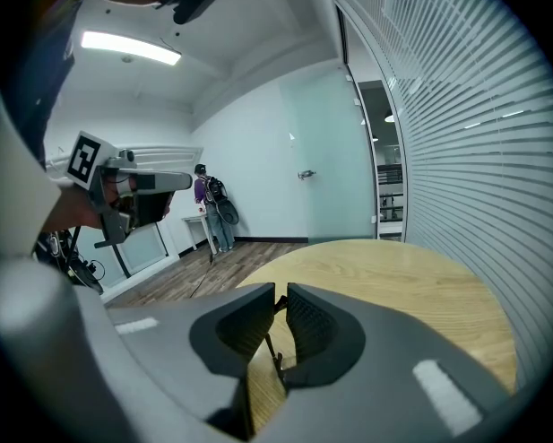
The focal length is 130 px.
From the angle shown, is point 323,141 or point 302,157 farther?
point 302,157

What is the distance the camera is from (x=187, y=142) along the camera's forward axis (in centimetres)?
240.4

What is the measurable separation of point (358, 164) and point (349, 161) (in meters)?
0.12

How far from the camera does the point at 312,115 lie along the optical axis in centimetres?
133.3

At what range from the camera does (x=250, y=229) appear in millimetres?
2404

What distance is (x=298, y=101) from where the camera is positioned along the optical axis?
1.34 metres

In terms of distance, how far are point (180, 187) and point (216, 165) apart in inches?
100.94

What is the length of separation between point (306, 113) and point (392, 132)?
3.922 feet

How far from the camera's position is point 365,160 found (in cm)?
125.9

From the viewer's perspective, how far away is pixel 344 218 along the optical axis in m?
1.58

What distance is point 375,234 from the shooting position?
146.7cm

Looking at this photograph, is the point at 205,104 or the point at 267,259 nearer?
the point at 267,259

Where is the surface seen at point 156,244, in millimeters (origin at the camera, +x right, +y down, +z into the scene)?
(-2378, 468, 2187)

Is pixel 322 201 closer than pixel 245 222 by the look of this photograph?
Yes

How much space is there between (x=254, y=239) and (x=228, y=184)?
1.11m

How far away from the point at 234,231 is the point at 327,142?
222.5 centimetres

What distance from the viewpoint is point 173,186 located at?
15.7 centimetres

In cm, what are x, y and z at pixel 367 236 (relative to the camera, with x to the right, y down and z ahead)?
(115.6, 19.5, 151.5)

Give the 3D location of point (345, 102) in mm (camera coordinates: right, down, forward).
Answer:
(768, -1337, 1111)

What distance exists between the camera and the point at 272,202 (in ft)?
6.56

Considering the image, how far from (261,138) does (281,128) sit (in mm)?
341
